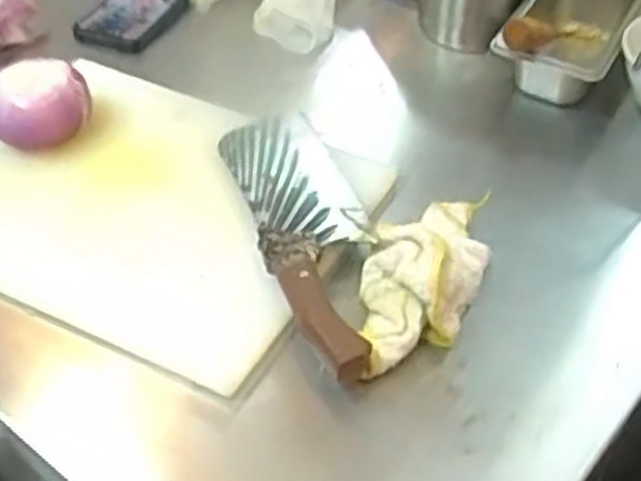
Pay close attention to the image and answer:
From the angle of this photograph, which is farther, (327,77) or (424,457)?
(327,77)

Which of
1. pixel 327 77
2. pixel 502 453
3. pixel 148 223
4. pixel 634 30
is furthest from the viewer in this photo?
pixel 327 77

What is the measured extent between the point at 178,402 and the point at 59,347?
0.106 m

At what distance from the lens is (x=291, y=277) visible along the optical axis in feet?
2.115

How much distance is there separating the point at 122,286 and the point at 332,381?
18.8cm

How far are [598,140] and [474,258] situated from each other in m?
0.257

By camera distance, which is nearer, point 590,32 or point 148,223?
point 148,223

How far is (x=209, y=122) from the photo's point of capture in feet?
2.784

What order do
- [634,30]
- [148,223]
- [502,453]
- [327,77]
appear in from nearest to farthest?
[502,453]
[148,223]
[634,30]
[327,77]

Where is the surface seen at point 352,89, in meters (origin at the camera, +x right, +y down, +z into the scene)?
(0.034, -0.158, 0.920)

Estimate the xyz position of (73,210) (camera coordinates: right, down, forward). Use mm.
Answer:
(-206, -25, 740)

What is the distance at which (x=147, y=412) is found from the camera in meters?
0.607

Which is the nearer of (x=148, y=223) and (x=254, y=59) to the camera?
(x=148, y=223)

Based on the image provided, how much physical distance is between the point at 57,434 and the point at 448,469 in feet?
0.857

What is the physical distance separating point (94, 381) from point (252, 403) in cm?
11.8

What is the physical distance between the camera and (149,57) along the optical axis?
40.18 inches

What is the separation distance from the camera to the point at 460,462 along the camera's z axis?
1.840ft

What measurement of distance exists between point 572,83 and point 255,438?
446mm

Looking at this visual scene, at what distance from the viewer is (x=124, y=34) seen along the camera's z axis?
36.24 inches

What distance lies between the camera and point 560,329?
2.106 feet

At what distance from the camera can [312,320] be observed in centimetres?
62.6

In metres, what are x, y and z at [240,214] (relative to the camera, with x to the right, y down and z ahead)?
(-0.065, -0.021, 0.720)

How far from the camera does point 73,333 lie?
655 millimetres
